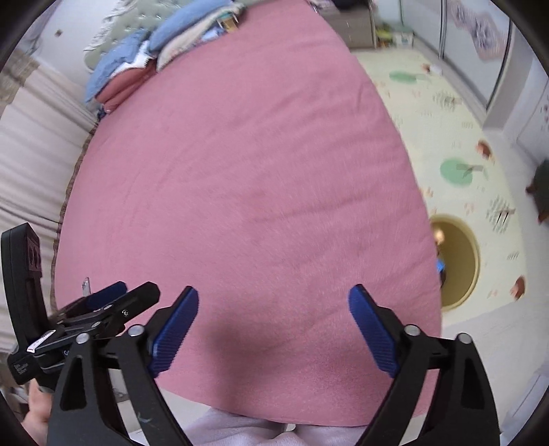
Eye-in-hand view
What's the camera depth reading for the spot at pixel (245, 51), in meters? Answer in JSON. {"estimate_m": 0.627}
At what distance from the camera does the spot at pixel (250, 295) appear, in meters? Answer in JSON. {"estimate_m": 0.349}
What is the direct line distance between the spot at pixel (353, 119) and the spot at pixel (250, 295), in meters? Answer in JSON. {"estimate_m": 0.406}
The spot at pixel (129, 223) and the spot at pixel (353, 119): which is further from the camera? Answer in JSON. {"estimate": "spot at pixel (129, 223)"}
